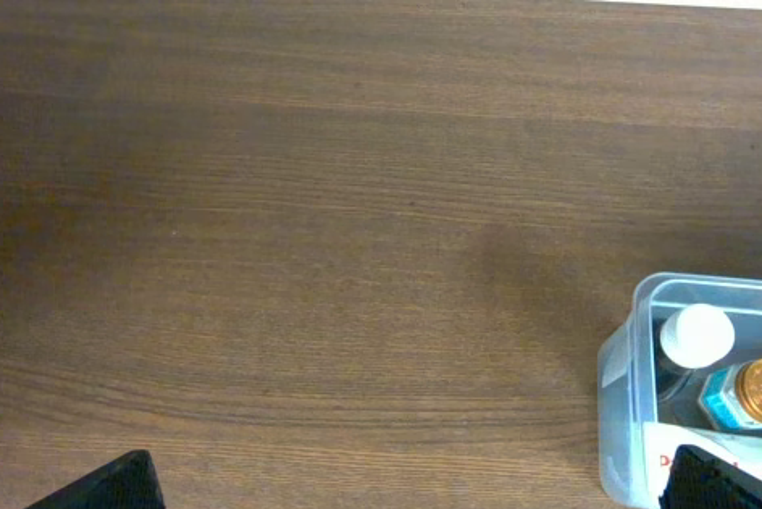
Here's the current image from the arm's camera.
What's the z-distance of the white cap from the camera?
26.5 centimeters

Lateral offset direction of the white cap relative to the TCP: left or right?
right

